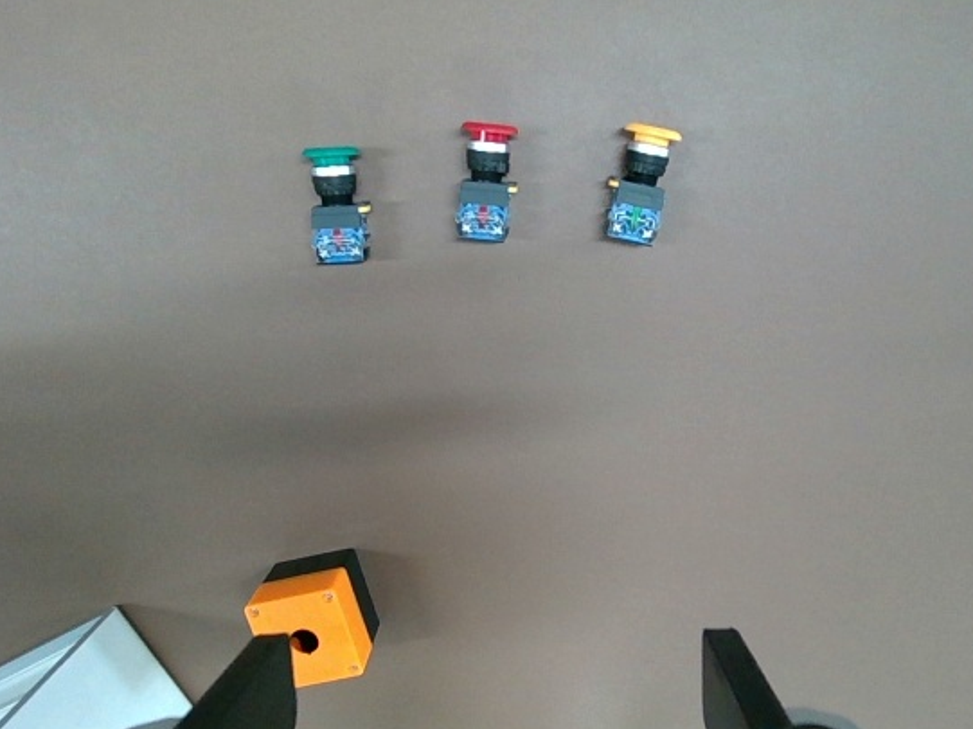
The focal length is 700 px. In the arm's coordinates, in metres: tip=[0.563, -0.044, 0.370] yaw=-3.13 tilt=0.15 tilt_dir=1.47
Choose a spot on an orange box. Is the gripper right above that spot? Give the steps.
Orange box: at (317, 618)
Going straight down, the gripper lands at: (532, 337)
Error right in the image ~ -0.163 m
Error up in the image ~ -0.199 m
Image right, in the arm's axes = (cos(yaw), sin(yaw)) = (cos(-3.13), sin(-3.13)) = (-1.000, -0.012)
Image up, in the arm's axes = (-sin(yaw), cos(yaw)) = (0.012, -1.000)
Move = error right * image right + error up * image up = -0.163 * (-1.000, -0.012) + (-0.199) * (0.012, -1.000) = (0.161, 0.201) m
New position = tip + move = (0.563, -0.044) + (0.161, 0.201) = (0.724, 0.157) m
Length of the move = sqrt(0.161**2 + 0.201**2) = 0.258 m
Lined up (within 0.02 m)? 0.258 >= 0.02, so no
